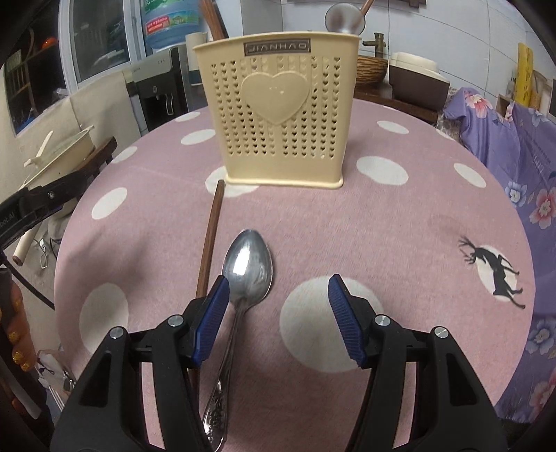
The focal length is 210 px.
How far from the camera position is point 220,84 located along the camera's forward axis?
15.2cm

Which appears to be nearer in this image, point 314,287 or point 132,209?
point 314,287

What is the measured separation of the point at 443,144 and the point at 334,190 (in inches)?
12.74

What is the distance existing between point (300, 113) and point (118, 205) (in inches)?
10.08

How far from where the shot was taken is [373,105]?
47.8 cm

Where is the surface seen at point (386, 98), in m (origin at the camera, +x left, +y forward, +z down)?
(-0.376, 0.579, -0.439)

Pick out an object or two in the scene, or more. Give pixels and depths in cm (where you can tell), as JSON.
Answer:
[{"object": "pale spoon", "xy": [345, 19]}, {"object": "wooden chopstick", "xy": [210, 236], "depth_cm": 17.6}, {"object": "cream perforated utensil holder", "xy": [278, 115], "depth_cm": 17.0}, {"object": "purple flowered cloth", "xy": [521, 146]}, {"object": "metal spoon", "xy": [248, 267], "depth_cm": 13.7}]

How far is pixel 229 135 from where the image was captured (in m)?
0.20

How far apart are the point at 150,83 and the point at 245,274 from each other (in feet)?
3.29

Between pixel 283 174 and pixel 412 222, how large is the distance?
142 millimetres

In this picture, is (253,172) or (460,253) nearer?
(460,253)

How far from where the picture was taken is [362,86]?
67.2cm

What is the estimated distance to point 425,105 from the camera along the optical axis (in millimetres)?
515

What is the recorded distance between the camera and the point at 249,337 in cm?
12.1

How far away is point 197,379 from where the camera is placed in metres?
0.10

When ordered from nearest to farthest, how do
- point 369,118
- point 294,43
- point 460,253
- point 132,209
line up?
point 294,43 < point 460,253 < point 132,209 < point 369,118

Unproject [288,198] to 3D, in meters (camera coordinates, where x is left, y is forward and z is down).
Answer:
(-0.009, 0.213, -0.026)

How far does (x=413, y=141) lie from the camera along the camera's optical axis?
1.038 feet
